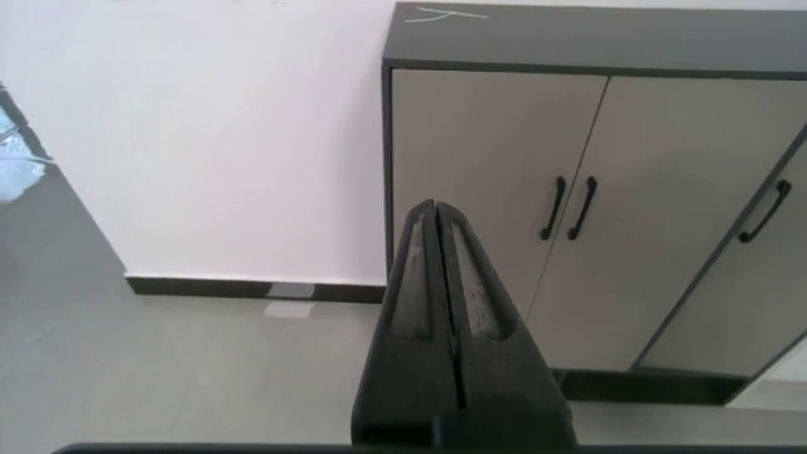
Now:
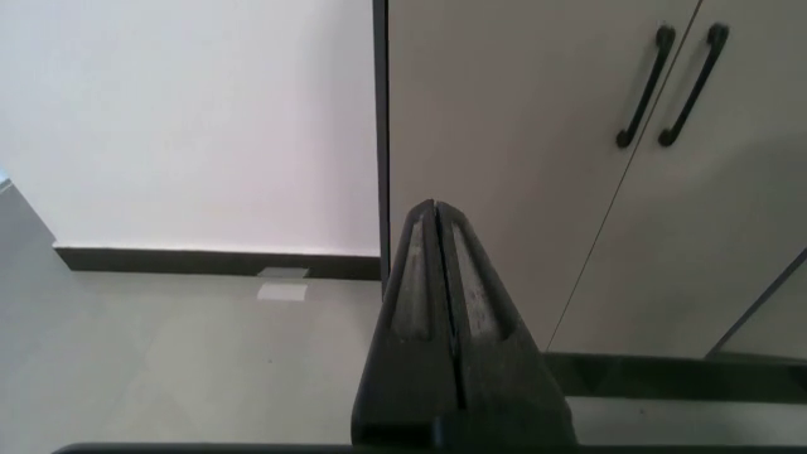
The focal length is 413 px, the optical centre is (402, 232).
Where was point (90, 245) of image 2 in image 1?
[151, 275]
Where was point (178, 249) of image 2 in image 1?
[220, 278]
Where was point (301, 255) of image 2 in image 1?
[319, 283]
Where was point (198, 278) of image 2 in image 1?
[236, 300]
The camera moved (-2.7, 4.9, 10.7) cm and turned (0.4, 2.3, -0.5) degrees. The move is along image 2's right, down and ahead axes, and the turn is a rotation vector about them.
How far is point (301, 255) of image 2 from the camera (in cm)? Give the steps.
Same point in image 1: (319, 283)
Lens distortion: small
Without the rotation = (319, 283) rotated by (-0.4, -2.3, 0.5) degrees = (301, 286)
Shift in y = 286 - 255 = 31 px
Pixels from centre = 286 - 232 = 54 px
Depth = (focal length * move down - pixels from centre * move ahead) / shift = (413 * 4.9 - 54 * 10.7) / 31 = (2023.7 - 577.8) / 31 = 1445.9 / 31 = 46.6 cm
